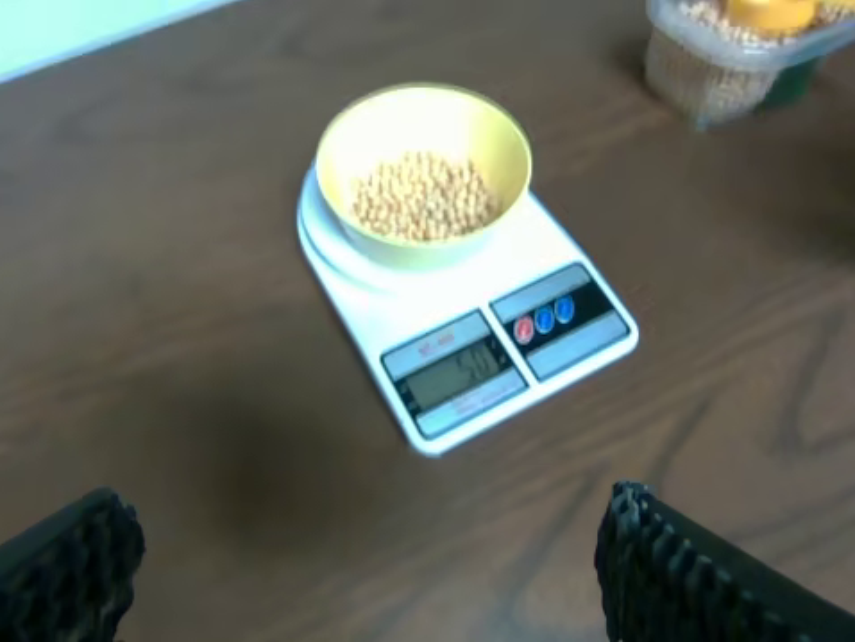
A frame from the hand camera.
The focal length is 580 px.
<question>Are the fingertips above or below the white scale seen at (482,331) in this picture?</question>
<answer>Below.</answer>
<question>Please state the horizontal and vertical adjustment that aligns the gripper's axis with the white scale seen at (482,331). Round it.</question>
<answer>Right: 6 centimetres, then down: 8 centimetres.</answer>
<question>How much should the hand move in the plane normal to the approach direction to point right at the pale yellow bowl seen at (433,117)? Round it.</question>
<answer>Right: 4 centimetres, then up: 3 centimetres.</answer>
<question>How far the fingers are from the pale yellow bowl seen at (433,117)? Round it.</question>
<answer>31 centimetres.</answer>
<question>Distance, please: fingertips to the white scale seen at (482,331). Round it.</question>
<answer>25 centimetres.</answer>
